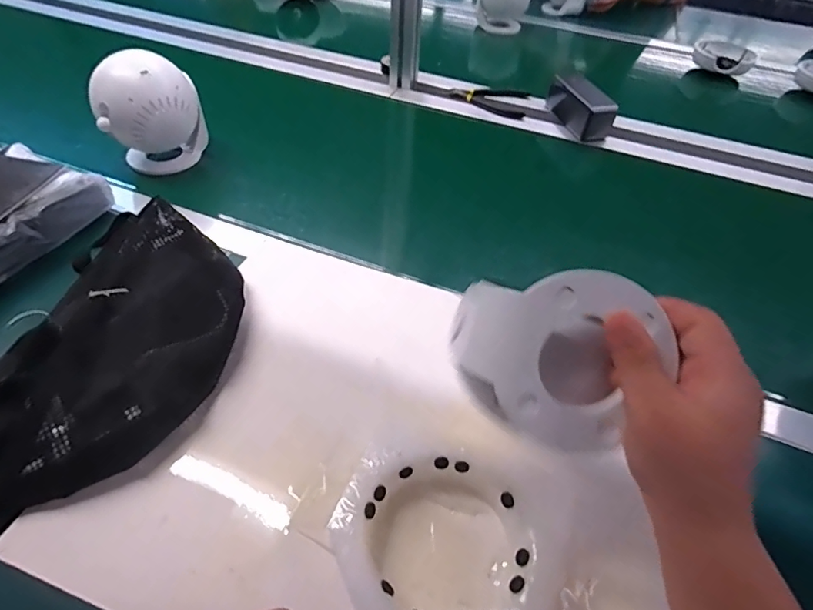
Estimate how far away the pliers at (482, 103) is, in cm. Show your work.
Edges: (447, 93), (531, 96)
Physical size across the view ≈ 14.6 cm
Apparent size = √((531 - 447)² + (96 - 93)²) = 84 px
Focal length ≈ 470 px
Distance from the camera = focal length × physical size / apparent size = 470 × 14.6 / 84 = 81.7 cm
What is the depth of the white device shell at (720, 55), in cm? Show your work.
Edges: (692, 51), (754, 64)
Physical size across the view ≈ 13.0 cm
Apparent size = √((754 - 692)² + (64 - 51)²) = 63 px
Distance from the camera = focal length × physical size / apparent size = 470 × 13.0 / 63 = 97.0 cm
